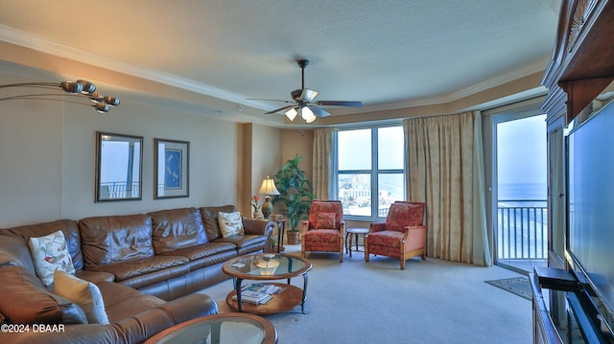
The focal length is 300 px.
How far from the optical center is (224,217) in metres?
4.71

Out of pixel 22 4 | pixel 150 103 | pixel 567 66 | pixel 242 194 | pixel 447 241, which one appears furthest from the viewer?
pixel 242 194

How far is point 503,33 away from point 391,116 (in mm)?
2794

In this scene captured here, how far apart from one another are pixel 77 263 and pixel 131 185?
4.21ft

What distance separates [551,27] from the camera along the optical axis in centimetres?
265

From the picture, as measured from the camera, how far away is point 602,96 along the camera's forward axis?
1257mm

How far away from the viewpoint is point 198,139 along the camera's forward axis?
16.6 feet

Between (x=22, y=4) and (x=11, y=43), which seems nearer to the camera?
(x=22, y=4)

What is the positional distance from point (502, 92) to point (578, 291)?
3170 mm

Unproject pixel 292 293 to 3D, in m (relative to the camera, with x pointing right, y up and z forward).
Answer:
(-0.16, -1.30, 3.25)

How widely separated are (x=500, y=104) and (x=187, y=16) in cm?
429

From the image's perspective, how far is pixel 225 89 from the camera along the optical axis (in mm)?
4578

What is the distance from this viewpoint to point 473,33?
2.76m

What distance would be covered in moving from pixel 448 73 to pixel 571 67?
98.9 inches

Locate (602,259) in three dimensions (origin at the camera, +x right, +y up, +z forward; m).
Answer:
(1.18, -0.35, 1.21)

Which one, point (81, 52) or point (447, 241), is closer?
point (81, 52)

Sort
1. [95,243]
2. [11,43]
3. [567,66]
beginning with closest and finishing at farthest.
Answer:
[567,66] < [11,43] < [95,243]

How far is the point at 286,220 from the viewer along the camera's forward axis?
20.5 ft

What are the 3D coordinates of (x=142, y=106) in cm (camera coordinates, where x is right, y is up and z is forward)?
(-232, 92, 429)

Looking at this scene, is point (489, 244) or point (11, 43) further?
point (489, 244)

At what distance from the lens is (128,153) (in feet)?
13.5

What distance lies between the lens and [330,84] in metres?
4.38

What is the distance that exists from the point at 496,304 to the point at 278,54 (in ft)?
11.6
